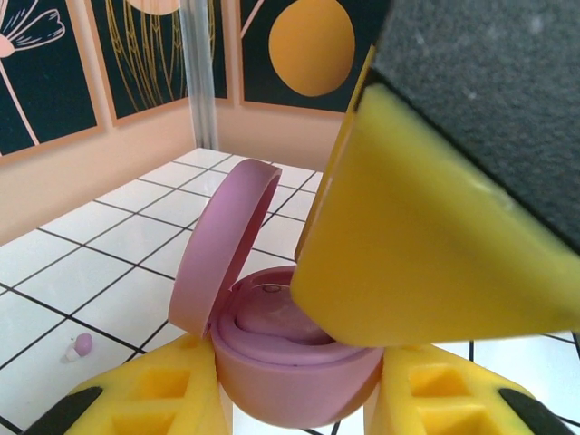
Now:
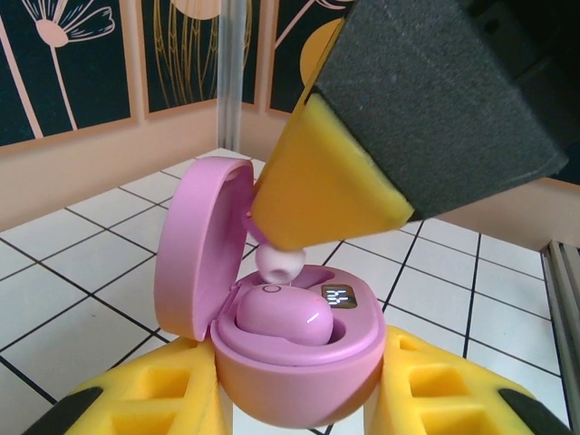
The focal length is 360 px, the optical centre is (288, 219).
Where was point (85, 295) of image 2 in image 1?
[62, 318]
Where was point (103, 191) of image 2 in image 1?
[78, 206]
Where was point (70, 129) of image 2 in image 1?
[31, 144]
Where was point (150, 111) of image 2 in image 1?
[118, 116]
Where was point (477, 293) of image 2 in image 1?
hidden
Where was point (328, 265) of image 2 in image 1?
hidden
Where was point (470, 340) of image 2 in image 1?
hidden
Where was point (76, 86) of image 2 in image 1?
[31, 98]
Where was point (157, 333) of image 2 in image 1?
[142, 349]
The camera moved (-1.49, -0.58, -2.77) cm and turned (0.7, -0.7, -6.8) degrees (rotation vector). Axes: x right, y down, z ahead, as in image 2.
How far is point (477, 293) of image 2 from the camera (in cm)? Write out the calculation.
Match in image 1: hidden, so can't triangulate
Depth ~ 50.1 cm
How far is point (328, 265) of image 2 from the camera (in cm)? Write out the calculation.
Match in image 1: hidden, so can't triangulate
Depth ~ 51.7 cm
